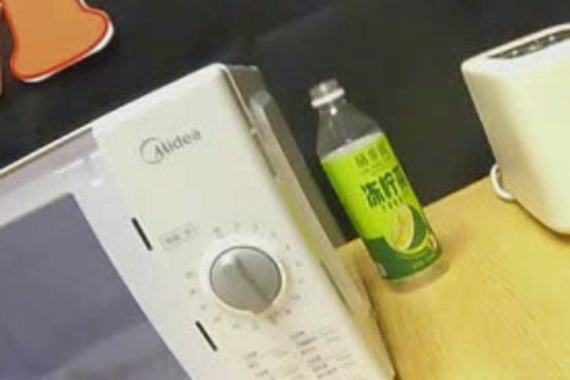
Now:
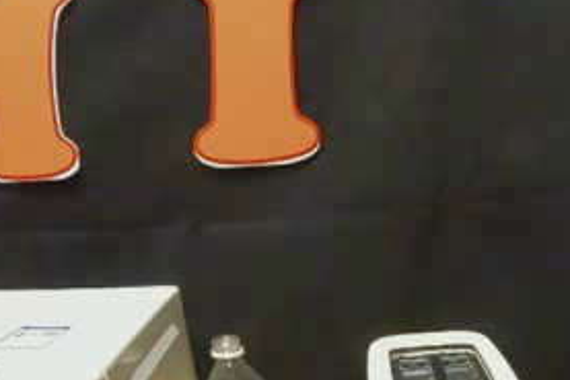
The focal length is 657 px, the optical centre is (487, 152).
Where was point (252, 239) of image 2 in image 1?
[304, 35]
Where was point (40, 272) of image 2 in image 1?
hidden
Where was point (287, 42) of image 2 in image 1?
out of view
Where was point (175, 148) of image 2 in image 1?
out of view
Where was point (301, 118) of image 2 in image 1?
out of view
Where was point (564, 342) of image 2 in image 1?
out of view
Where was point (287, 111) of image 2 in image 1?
out of view
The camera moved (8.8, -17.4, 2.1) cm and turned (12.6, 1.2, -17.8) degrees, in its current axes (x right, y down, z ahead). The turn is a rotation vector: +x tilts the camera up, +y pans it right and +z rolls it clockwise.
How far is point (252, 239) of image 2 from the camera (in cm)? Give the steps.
Same point in image 1: (304, 35)
Lens distortion: too large to triangulate
Depth by eye ≈ 79.3 cm
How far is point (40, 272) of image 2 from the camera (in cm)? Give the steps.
Same point in image 1: hidden, so can't triangulate
Depth by eye ≈ 71.2 cm
